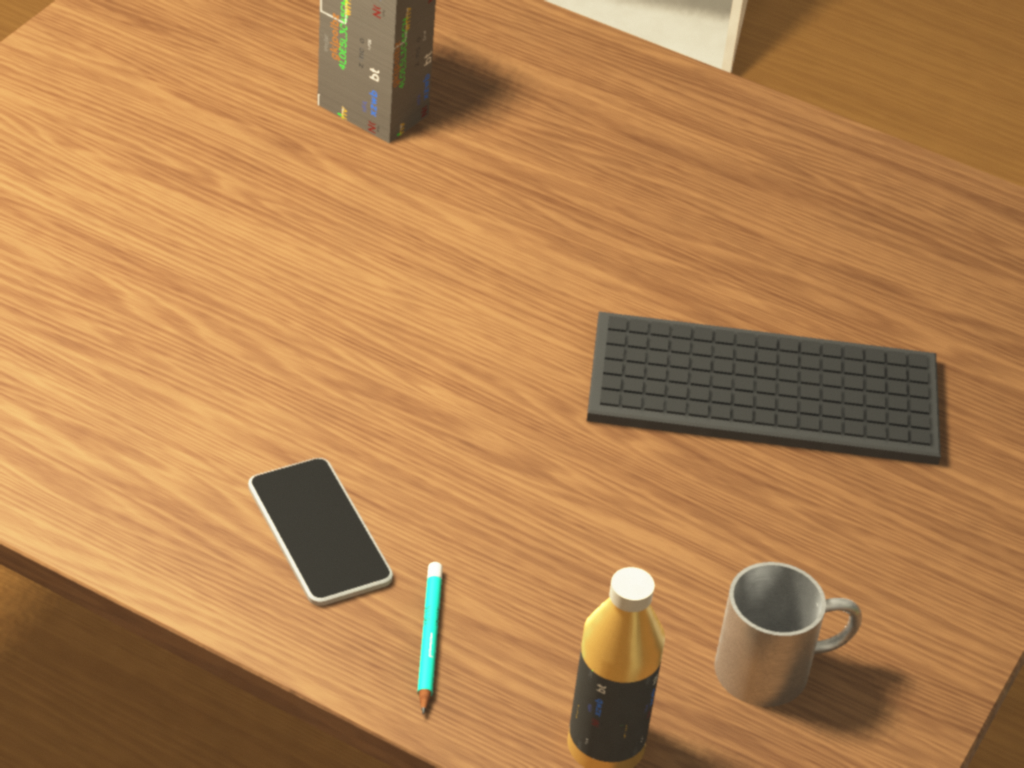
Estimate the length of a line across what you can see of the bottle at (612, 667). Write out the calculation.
Actual size ≈ 5.7 cm
Endpoints: (579, 662), (658, 675)
Size in the image = √((658 - 579)² + (675 - 662)²) = 80 px
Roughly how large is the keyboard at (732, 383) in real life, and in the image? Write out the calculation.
Actual size ≈ 30.0 cm
Endpoints: (592, 366), (938, 409)
Size in the image = √((938 - 592)² + (409 - 366)²) = 349 px
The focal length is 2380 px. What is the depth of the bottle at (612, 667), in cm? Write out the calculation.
Depth = focal length · actual size / size in the image = 2380 · 5.7 / 80 = 169.6 cm
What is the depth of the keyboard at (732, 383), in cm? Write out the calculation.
Depth = focal length · actual size / size in the image = 2380 · 30.0 / 349 = 204.6 cm
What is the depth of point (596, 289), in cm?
215.5
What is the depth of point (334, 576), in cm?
187.3
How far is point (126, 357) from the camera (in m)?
2.04
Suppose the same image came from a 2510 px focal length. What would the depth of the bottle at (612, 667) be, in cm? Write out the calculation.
Depth = focal length · actual size / size in the image = 2510 · 5.7 / 80 = 178.8 cm
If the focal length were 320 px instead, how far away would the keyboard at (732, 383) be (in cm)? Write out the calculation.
Depth = focal length · actual size / size in the image = 320 · 30.0 / 349 = 27.5 cm
